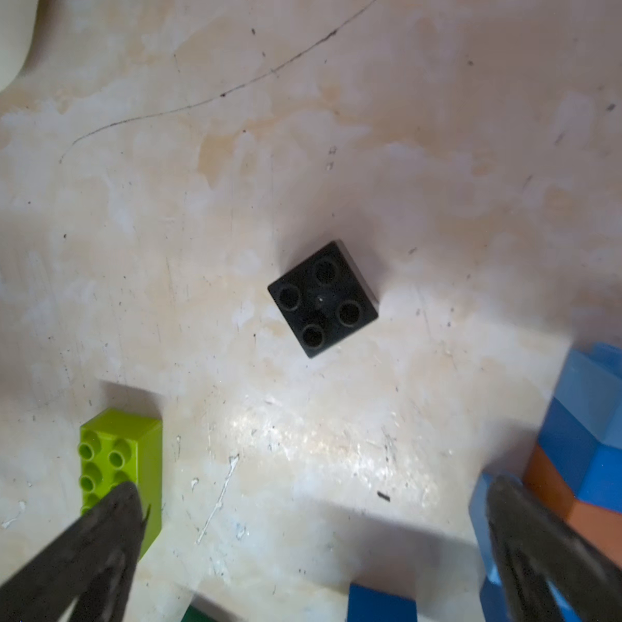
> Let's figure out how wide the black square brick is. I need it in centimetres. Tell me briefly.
Approximately 3.3 centimetres.
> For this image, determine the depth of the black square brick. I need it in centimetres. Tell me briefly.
13.1 centimetres from the camera.
